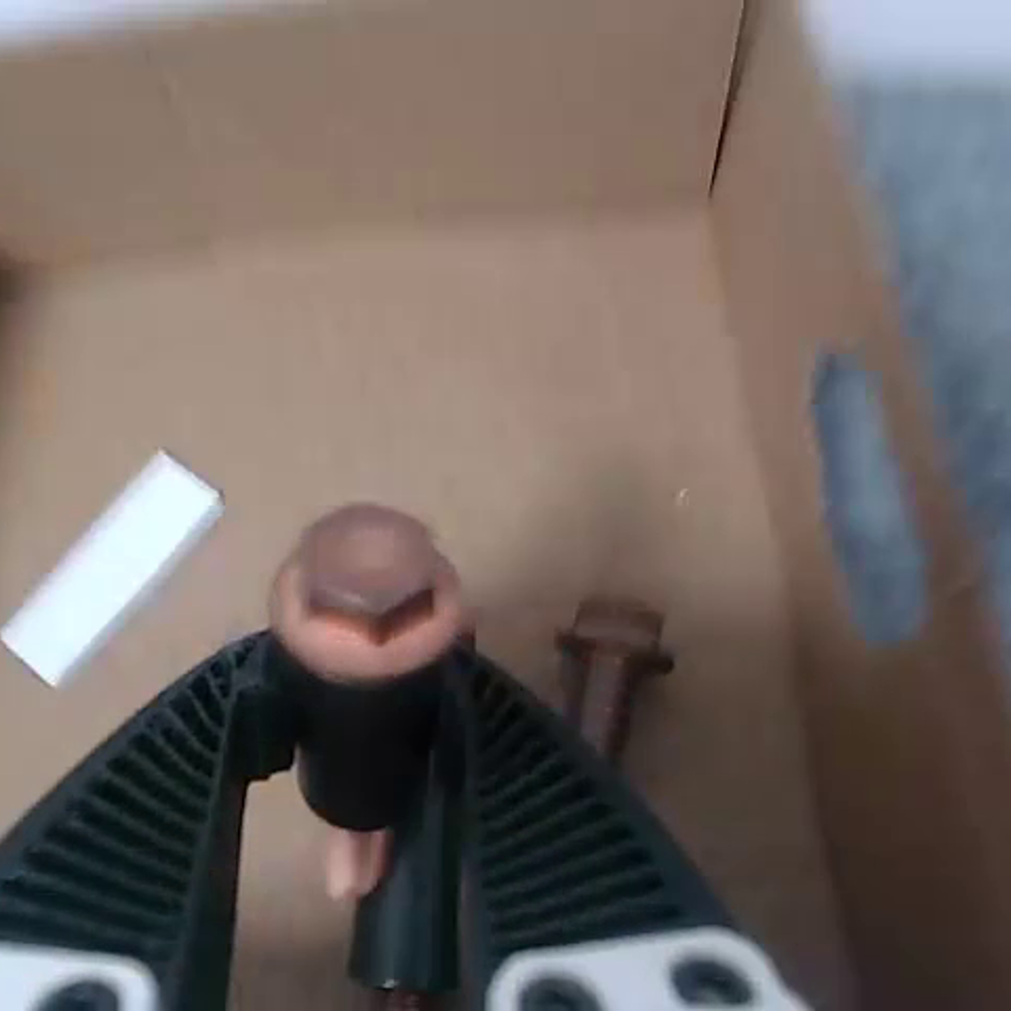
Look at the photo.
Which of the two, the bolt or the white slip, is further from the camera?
the white slip

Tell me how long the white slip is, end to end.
52 mm

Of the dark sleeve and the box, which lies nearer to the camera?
the dark sleeve

